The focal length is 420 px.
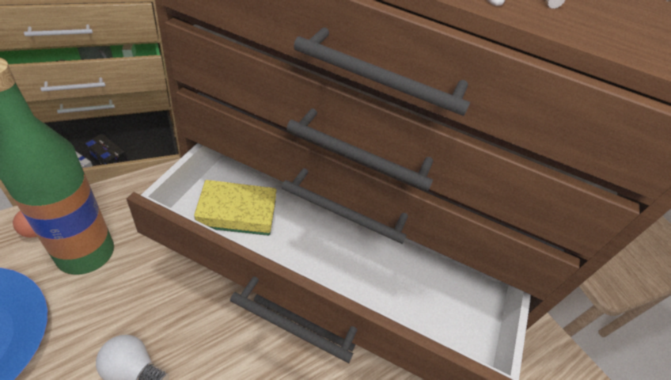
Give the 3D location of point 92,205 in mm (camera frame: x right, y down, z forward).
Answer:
(-302, 19, 527)

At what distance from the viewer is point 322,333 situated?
0.520m

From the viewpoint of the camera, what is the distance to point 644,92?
0.289 metres

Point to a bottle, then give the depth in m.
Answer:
(50, 185), 0.452 m

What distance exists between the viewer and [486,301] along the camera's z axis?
0.531 m

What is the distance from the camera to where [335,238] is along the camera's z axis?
55.9 centimetres

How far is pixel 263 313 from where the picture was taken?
17.24 inches

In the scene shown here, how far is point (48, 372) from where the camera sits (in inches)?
19.42

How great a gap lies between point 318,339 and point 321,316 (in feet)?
0.113

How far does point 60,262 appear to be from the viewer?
55.3cm

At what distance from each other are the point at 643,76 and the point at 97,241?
0.605m

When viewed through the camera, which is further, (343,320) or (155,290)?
(155,290)

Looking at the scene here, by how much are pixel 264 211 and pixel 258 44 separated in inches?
8.44

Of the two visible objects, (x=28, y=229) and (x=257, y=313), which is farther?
(x=28, y=229)

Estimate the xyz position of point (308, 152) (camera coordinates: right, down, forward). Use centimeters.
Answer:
(-2.8, -4.0, 44.9)

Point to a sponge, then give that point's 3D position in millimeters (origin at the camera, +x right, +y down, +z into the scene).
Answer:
(236, 207), at (-125, 22, 533)

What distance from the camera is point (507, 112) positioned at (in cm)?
32.7

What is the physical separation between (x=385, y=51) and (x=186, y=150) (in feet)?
1.092

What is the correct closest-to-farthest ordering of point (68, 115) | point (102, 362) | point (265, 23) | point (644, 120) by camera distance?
point (644, 120) → point (265, 23) → point (102, 362) → point (68, 115)
